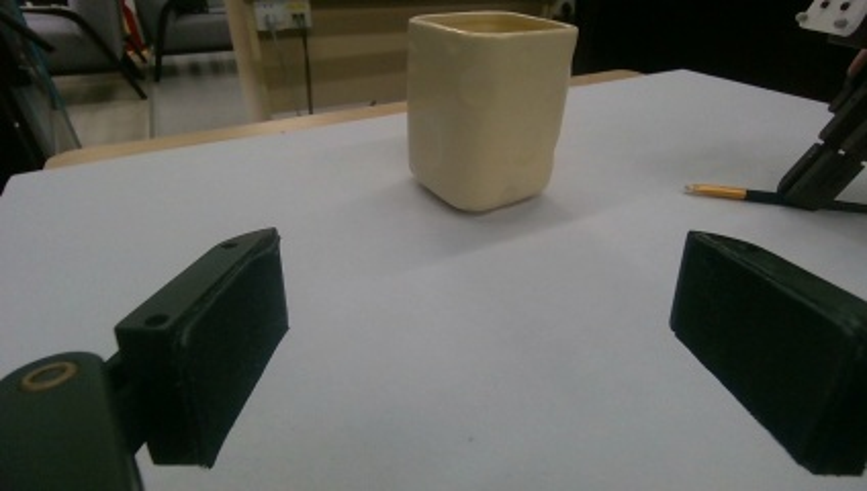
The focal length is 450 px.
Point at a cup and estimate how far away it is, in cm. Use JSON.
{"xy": [489, 62], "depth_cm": 23.7}
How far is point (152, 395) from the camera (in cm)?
6.4
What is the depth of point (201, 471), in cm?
15.4
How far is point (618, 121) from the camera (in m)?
0.468
